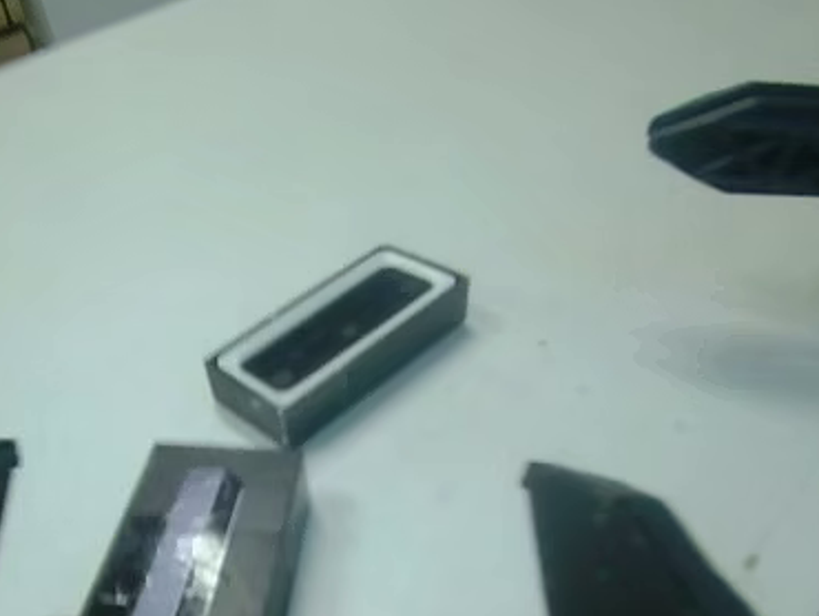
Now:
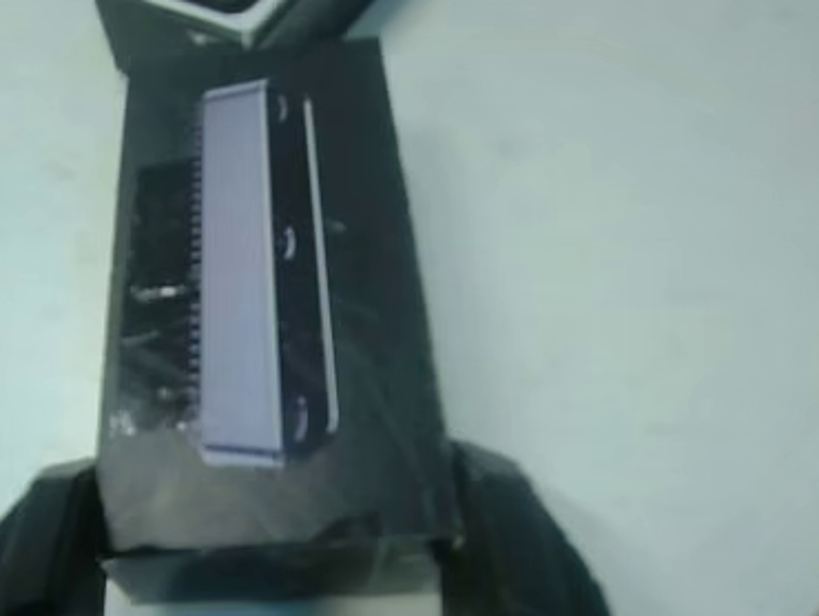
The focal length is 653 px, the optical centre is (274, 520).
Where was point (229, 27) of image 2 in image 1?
[273, 402]
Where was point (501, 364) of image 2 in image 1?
out of view
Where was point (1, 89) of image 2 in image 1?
[143, 397]
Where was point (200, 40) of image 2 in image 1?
[256, 406]
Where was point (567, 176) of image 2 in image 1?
[473, 523]
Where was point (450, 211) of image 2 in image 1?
[389, 532]
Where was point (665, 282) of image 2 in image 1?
[515, 609]
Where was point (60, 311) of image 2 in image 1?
hidden
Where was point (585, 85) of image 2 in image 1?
[505, 462]
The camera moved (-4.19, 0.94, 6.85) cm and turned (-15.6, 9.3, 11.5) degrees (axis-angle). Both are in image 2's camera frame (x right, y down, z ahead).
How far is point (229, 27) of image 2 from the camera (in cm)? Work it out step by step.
Same point in image 1: (273, 402)
Lens distortion: small
Corrected for the turn = (273, 402) rotated by (15.6, -9.3, -11.5) degrees = (115, 215)
Shift in y = 215 − 27 = 188 px
Pixels from centre = 215 − 520 = -305 px
Depth = (focal length × move down − pixels from centre × move ahead) ÷ shift = (653 × 0.94 − (-305) × 6.85) ÷ 188 = (613.82 − (-2089.25)) ÷ 188 = 2703.07 ÷ 188 = 14.4 cm
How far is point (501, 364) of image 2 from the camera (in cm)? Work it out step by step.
Same point in image 1: out of view, so can't triangulate
Depth ≈ 13.1 cm
